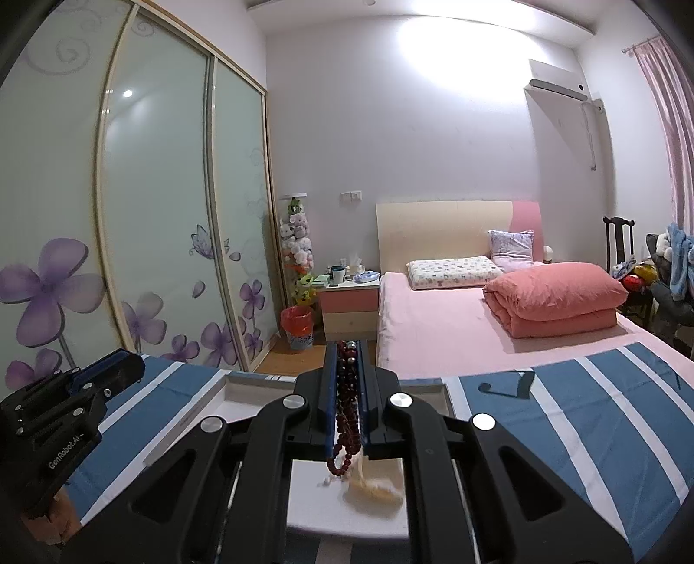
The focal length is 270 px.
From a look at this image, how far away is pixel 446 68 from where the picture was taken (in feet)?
5.63

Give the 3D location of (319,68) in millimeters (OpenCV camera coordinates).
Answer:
(-259, -1964, 1886)

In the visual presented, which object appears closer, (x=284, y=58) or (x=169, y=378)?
(x=169, y=378)

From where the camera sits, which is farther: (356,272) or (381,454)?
(356,272)

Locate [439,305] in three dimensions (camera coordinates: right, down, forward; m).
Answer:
(0.520, 0.135, 1.450)

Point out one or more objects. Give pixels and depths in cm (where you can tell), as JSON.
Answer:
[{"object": "bead string", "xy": [347, 390]}, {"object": "nightstand", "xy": [348, 308], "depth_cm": 199.6}, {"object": "flowered sliding wardrobe", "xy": [152, 217], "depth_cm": 95.7}, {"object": "blue-and-white striped cloth", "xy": [564, 411]}, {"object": "tray", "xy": [259, 382], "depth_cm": 36.3}, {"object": "cream tassel", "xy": [375, 490], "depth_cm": 18.4}]

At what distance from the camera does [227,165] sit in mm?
1532

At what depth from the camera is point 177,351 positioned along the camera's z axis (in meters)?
1.08

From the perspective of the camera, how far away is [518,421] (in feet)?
0.82

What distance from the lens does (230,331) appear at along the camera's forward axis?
5.167ft

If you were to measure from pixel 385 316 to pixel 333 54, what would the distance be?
2362 mm

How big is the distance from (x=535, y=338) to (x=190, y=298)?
167.5 cm

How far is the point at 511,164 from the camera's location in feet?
6.09

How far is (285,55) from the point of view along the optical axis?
1.88m

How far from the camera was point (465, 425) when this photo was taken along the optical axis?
0.216 ft

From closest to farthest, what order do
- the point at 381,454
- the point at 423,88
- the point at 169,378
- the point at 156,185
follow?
the point at 381,454, the point at 169,378, the point at 156,185, the point at 423,88

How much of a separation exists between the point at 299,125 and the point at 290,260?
1209 millimetres

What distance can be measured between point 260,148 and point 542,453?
2446 mm
